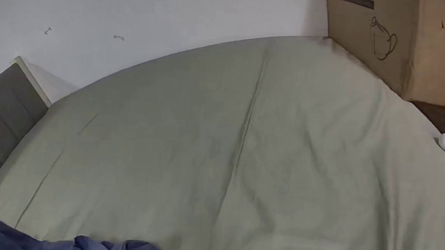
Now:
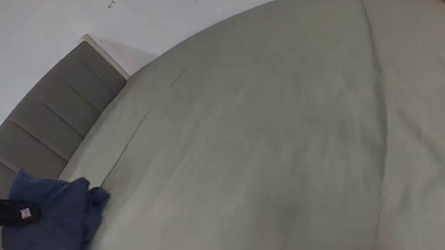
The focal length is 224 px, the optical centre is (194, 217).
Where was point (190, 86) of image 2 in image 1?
[97, 134]
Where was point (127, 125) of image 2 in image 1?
[41, 162]
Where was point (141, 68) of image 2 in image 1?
[62, 98]
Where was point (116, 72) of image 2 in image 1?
[39, 99]
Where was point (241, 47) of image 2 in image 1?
[146, 100]
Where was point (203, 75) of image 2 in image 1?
[110, 125]
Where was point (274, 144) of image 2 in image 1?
[145, 202]
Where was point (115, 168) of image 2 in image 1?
[29, 206]
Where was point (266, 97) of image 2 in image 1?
[149, 158]
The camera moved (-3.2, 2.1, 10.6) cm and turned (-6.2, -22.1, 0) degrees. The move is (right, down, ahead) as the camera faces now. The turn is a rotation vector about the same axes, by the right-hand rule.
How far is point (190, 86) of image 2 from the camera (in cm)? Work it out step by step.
Match in image 1: (97, 134)
Lens distortion: too large to triangulate
Estimated depth: about 45.7 cm
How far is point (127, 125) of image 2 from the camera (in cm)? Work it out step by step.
Match in image 1: (41, 162)
Lens distortion: too large to triangulate
Estimated depth: about 57.3 cm
